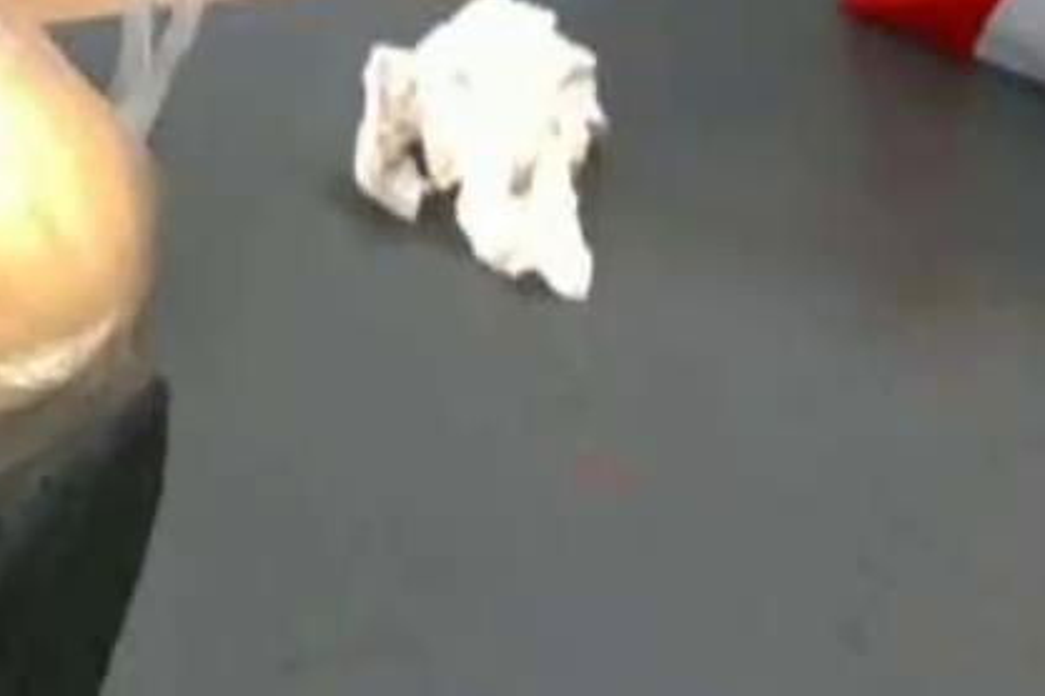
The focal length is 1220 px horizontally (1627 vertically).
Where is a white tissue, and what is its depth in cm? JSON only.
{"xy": [482, 113], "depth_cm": 31.0}
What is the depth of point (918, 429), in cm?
27.5
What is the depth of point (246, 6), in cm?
44.7
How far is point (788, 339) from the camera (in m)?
0.298
